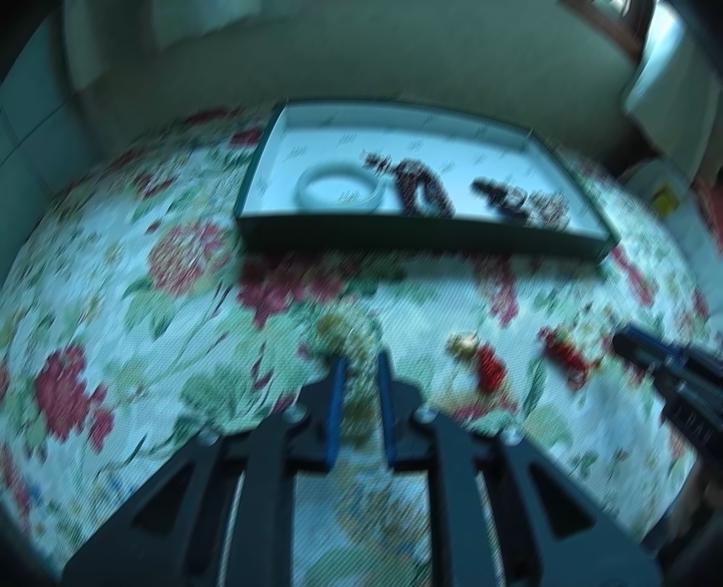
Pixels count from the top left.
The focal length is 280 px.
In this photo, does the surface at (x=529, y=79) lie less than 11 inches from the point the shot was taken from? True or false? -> false
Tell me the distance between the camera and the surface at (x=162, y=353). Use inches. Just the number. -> 5.2
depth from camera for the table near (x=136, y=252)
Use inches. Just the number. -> 6.6
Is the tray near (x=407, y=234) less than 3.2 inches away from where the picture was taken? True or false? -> false
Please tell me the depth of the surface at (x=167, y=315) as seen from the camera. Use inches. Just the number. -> 5.7
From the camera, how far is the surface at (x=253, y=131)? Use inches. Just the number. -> 12.3
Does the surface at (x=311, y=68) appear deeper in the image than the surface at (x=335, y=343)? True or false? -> true
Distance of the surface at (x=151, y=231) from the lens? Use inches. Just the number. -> 7.2
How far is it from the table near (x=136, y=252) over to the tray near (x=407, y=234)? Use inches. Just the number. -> 8.2
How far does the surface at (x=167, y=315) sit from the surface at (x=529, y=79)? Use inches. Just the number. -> 27.9
